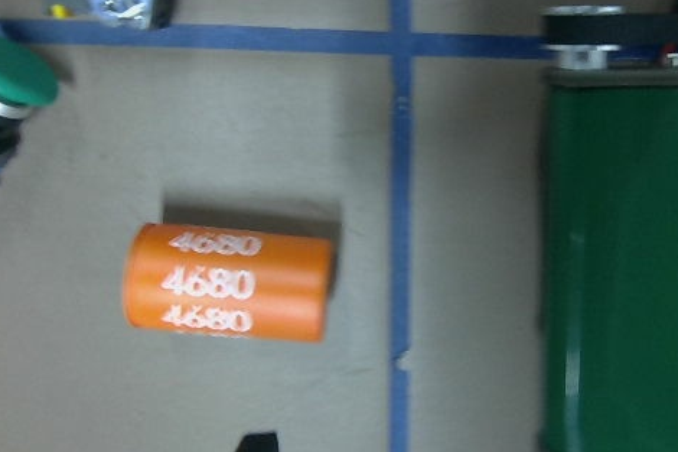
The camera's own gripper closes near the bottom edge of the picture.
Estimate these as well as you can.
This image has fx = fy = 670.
Input: Is 0.1 m more than the distance from the fingertips to the green button at column 7, row 71? Return a boolean.
Output: false
